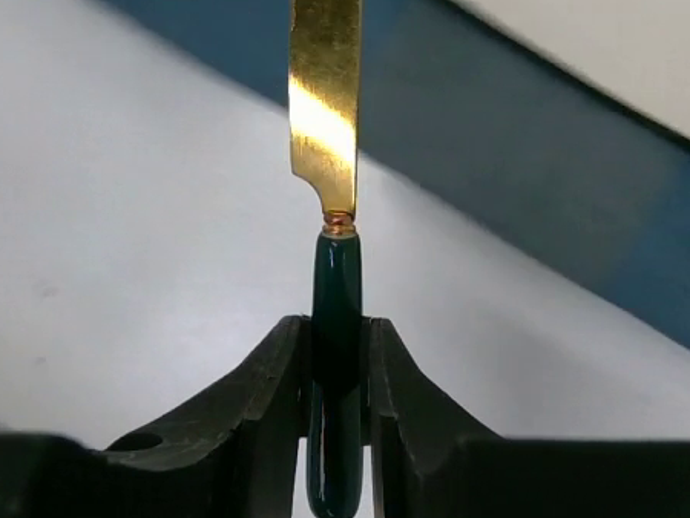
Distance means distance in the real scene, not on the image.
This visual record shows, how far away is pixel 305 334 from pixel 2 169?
0.826 ft

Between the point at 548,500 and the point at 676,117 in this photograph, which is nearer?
the point at 548,500

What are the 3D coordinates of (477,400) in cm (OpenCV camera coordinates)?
(6.4, 6.9, 29.1)

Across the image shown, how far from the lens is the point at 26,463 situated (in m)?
0.035

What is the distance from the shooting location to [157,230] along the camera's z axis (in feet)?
0.993

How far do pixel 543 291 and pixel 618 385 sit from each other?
57 millimetres

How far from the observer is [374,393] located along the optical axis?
9.8cm

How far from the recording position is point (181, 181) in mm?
297

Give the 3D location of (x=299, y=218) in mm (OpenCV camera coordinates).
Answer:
(-22, -20, 291)

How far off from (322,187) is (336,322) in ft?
0.099

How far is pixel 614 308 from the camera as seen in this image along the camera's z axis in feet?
0.903

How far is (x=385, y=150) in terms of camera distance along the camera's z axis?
0.884 feet

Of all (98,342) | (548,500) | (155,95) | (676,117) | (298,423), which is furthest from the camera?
(98,342)

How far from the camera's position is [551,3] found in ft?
0.806

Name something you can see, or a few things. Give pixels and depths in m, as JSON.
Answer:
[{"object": "gold knife", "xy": [327, 45], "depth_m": 0.120}]

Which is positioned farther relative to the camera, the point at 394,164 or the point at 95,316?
the point at 95,316

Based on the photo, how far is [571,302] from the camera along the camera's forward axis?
27.8cm

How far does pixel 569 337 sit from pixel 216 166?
0.614 feet
